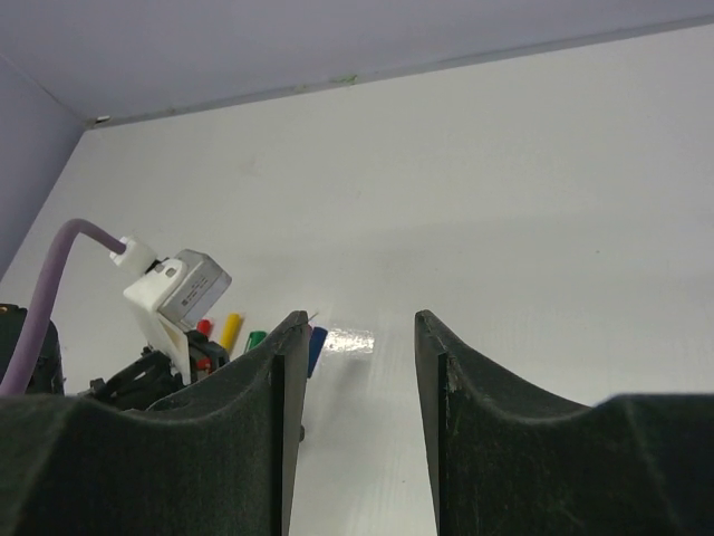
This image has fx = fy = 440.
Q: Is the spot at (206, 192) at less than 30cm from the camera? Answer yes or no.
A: no
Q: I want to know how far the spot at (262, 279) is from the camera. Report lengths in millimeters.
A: 459mm
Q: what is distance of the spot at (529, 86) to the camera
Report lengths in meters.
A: 0.461m
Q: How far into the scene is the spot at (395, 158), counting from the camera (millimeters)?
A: 476mm
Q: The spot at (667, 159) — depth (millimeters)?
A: 373mm
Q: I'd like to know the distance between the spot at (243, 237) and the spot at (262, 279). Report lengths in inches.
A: 2.7in
